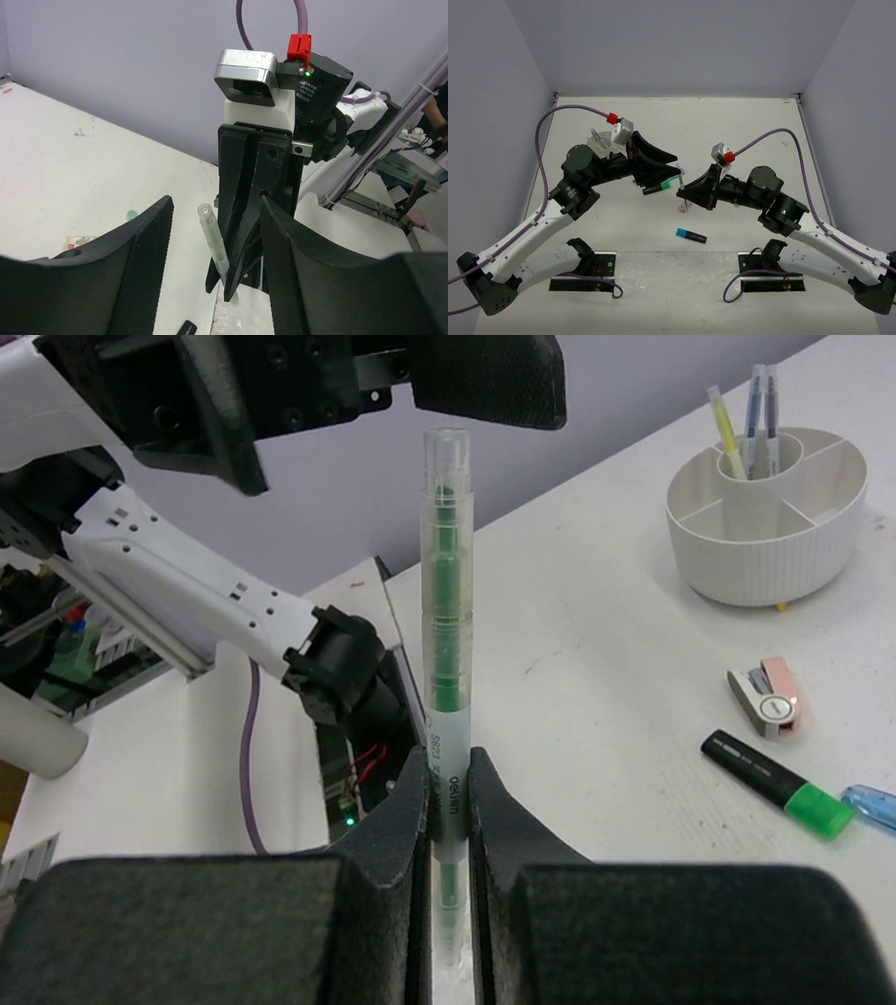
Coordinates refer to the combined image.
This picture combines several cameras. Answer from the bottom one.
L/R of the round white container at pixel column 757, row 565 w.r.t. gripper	right
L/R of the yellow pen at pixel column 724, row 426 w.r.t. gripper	right
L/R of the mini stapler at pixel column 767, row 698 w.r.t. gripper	right
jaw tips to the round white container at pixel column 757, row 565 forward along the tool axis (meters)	0.265
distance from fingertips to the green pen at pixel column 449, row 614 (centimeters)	5.8
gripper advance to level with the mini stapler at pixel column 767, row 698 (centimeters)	17.0
